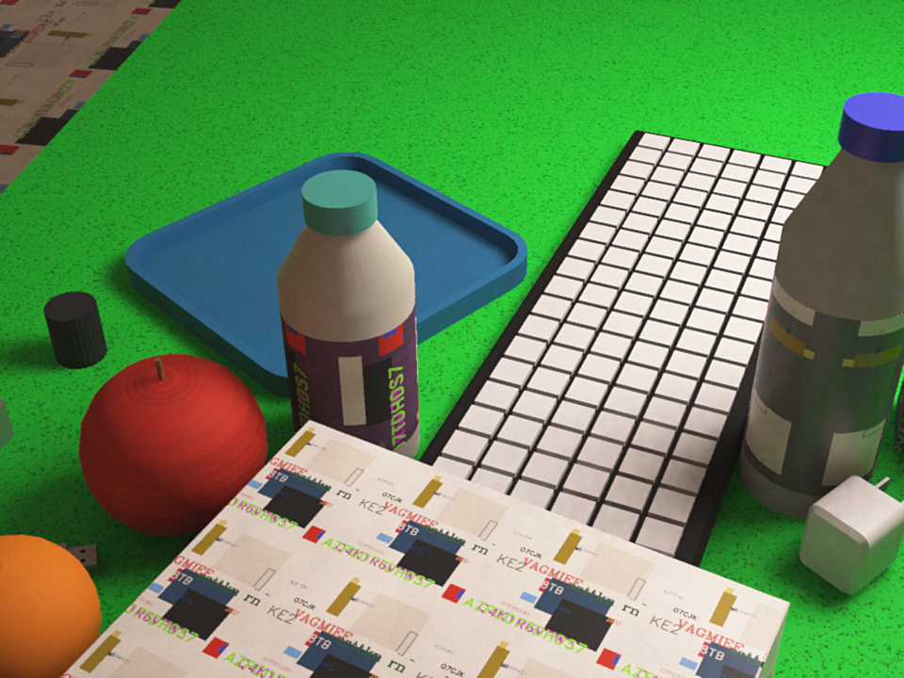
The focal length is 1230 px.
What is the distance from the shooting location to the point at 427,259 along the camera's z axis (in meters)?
0.694

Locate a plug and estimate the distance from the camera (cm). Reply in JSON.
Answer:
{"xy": [852, 534], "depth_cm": 48.4}

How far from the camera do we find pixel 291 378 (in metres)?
0.537

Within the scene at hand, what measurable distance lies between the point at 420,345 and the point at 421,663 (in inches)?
9.87

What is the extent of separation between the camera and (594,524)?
0.512 m

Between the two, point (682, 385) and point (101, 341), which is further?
point (101, 341)

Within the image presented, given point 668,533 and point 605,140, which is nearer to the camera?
point 668,533

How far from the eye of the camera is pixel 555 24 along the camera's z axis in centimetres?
95.5

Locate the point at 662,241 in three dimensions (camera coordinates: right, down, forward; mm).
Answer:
(116, -54, 681)

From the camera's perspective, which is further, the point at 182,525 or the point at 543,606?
the point at 182,525

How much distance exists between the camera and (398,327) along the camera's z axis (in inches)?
20.27

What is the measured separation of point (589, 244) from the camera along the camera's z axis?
67.9cm

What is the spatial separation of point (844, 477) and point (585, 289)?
0.178m

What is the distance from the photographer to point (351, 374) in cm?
51.6

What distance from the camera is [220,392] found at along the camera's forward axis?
50.6 centimetres

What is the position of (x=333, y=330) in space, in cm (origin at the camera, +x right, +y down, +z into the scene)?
(-4.8, -0.4, 50.2)

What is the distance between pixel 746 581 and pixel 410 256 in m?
0.279

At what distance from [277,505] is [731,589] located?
0.170 meters
